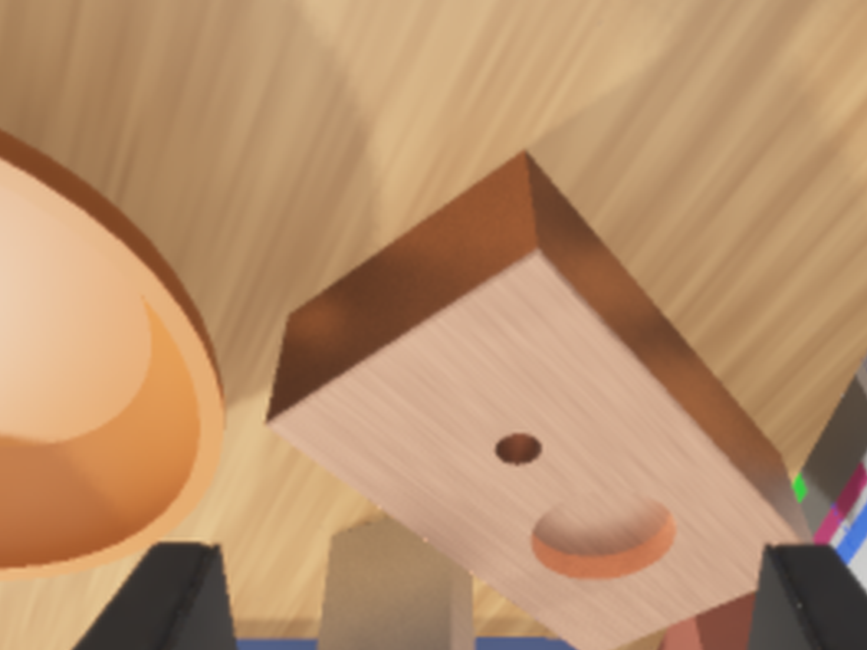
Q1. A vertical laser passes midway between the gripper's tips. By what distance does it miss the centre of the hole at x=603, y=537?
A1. 3.8 cm

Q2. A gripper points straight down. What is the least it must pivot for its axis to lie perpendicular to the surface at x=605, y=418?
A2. 0 deg

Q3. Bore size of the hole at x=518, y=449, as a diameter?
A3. 0.8 cm

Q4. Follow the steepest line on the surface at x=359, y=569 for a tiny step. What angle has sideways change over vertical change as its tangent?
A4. 0 deg

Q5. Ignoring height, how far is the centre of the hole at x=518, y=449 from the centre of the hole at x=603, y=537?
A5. 3.0 cm

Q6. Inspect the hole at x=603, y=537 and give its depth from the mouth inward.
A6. 0.6 cm

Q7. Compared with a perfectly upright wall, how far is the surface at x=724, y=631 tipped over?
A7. 0 deg

